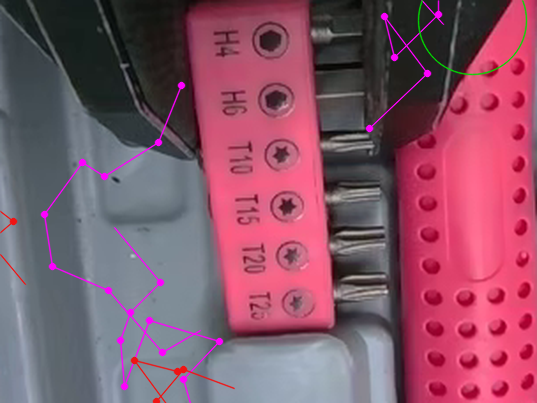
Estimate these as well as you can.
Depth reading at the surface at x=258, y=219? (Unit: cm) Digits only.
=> 9.8
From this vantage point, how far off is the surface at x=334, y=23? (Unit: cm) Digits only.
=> 9.2
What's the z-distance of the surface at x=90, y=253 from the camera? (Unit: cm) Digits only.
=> 11.0
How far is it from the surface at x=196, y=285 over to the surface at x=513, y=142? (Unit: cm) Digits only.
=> 5.2
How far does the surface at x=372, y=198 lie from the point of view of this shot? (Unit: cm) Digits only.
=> 10.1
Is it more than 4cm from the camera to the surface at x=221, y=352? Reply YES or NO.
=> YES
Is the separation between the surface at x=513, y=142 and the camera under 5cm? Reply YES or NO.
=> NO
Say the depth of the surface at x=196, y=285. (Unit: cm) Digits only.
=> 11.0
